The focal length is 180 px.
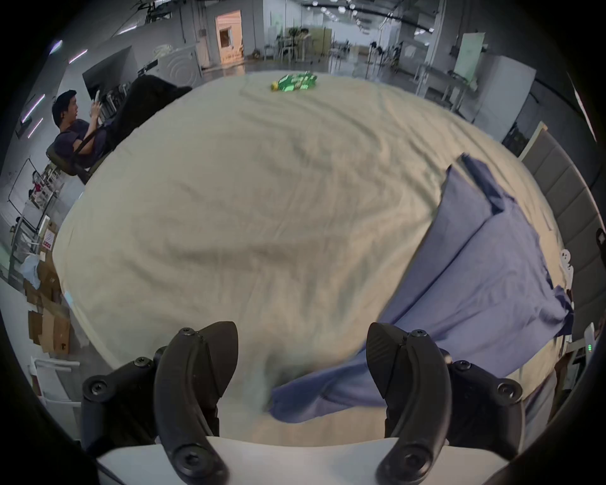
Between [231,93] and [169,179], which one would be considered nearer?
[169,179]

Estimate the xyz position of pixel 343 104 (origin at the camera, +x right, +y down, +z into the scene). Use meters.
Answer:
(0.103, -0.356, 0.366)

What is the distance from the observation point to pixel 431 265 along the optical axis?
0.550 feet

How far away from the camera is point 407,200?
0.212 meters

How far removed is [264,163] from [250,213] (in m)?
0.091

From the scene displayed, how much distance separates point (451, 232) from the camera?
18.9 centimetres

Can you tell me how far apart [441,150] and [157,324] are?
0.582 m

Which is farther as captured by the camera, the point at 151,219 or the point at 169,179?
the point at 169,179

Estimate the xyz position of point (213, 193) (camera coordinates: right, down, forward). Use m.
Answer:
(-0.116, -0.065, 0.209)

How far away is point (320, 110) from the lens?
334mm

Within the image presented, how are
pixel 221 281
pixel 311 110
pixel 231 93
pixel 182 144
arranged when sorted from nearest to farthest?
1. pixel 221 281
2. pixel 182 144
3. pixel 311 110
4. pixel 231 93

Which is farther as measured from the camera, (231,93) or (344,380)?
(231,93)

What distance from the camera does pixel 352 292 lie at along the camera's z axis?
0.157m

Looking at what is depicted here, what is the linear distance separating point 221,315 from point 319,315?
8.8 centimetres

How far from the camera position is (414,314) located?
0.475ft

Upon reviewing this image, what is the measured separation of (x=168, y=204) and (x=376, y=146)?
1.125 ft

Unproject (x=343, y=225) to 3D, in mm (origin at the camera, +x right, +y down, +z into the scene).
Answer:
(44, -19, 190)

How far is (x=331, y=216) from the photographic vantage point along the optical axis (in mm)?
195

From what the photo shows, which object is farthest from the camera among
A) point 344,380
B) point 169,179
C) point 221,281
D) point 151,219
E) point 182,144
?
point 182,144

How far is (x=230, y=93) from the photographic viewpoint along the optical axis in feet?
1.437

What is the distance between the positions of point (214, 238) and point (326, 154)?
19.4 cm

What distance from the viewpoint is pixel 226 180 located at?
0.220 metres

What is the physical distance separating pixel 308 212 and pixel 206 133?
0.291m
